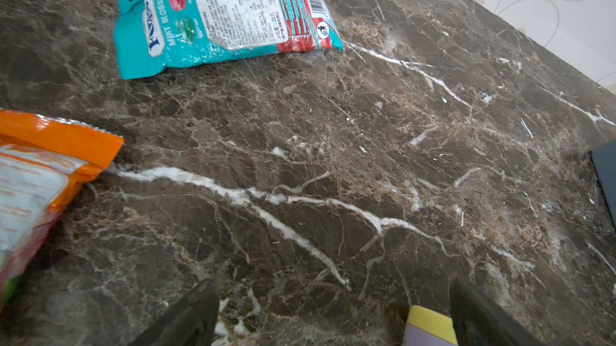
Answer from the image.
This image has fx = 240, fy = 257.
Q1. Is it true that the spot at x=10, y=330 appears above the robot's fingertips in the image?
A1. No

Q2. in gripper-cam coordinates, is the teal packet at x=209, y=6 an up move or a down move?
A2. Up

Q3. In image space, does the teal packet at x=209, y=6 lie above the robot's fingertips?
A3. Yes

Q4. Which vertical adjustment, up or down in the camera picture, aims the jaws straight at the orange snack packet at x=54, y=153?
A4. Up

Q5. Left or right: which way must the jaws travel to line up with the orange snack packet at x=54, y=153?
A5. Left

